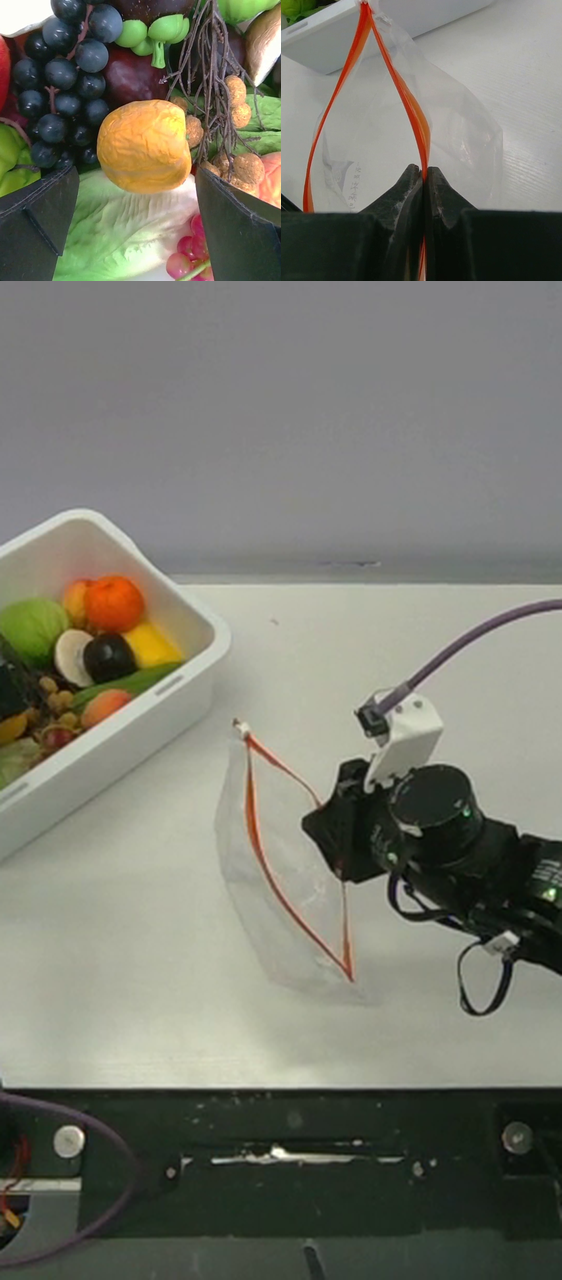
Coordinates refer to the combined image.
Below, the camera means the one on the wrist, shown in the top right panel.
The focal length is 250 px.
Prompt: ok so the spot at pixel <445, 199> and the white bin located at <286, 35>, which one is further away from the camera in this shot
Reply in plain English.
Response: The farther one is the white bin located at <286, 35>.

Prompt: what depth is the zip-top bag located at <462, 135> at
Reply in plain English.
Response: Roughly 15.1 inches.

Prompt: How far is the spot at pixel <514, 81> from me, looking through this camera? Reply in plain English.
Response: 15.0 inches.

